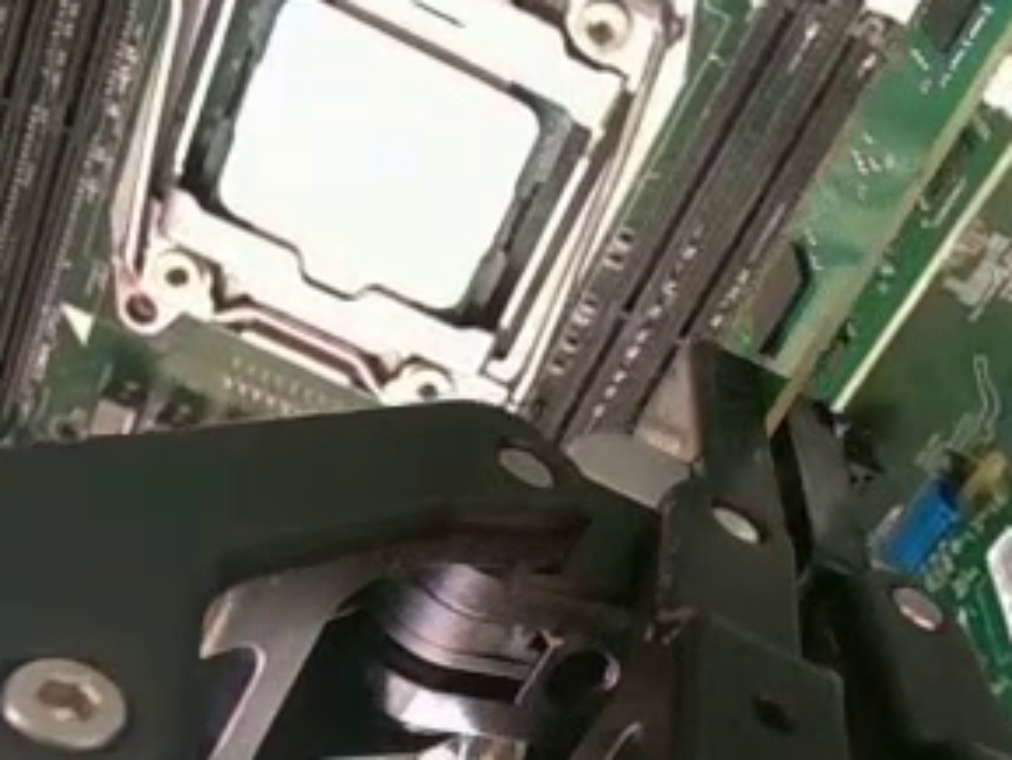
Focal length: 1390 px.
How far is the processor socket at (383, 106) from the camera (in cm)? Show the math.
Physical size ≈ 7.5 cm
Edge pixels: (179, 7), (613, 219)
Apparent size = √((613 − 179)² + (219 − 7)²) = 483 px
Distance from the camera = focal length × physical size ÷ apparent size = 1390 × 7.5 ÷ 483 = 21.6 cm
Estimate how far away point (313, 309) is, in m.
0.236
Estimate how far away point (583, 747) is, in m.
0.111
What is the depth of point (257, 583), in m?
0.094
